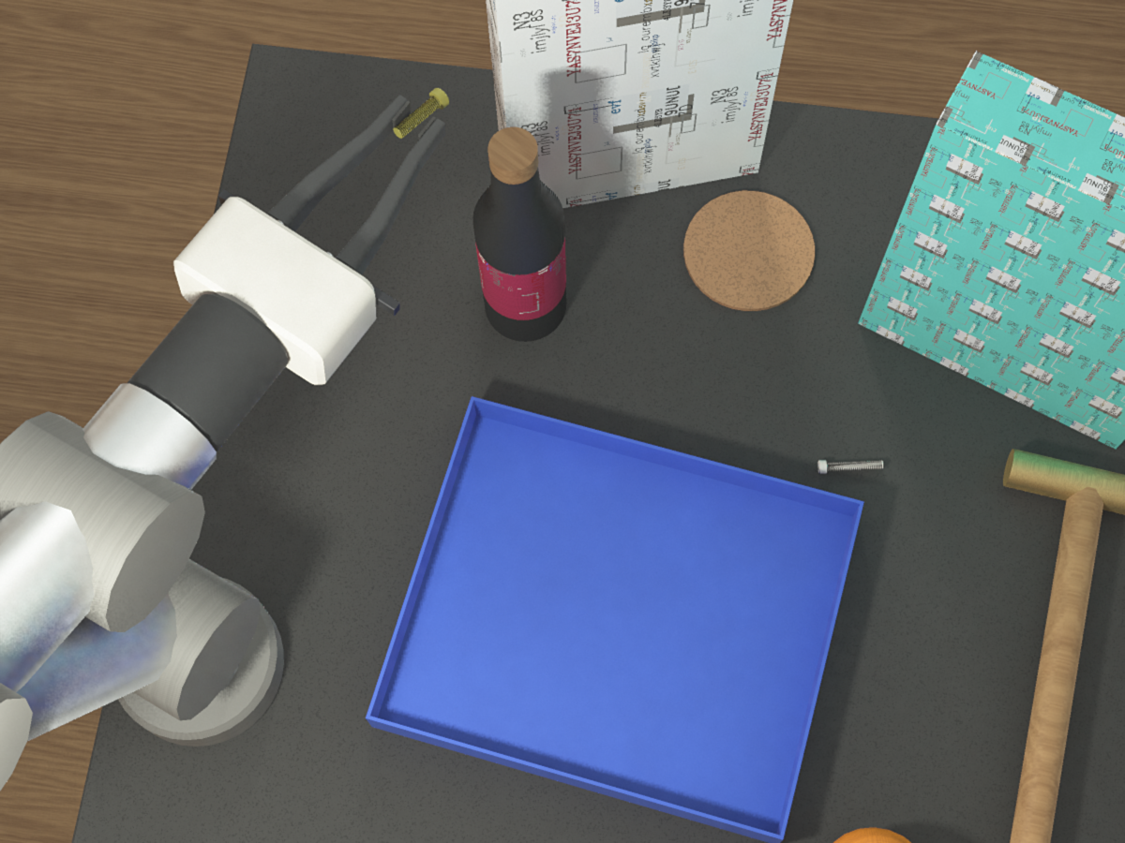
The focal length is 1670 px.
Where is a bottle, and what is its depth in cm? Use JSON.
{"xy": [520, 242], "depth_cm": 107.1}
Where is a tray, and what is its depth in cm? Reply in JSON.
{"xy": [620, 619], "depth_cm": 114.0}
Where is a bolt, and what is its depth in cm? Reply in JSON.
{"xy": [847, 465], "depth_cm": 117.1}
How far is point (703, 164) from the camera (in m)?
1.227
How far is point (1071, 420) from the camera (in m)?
1.175
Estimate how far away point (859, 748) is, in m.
1.111
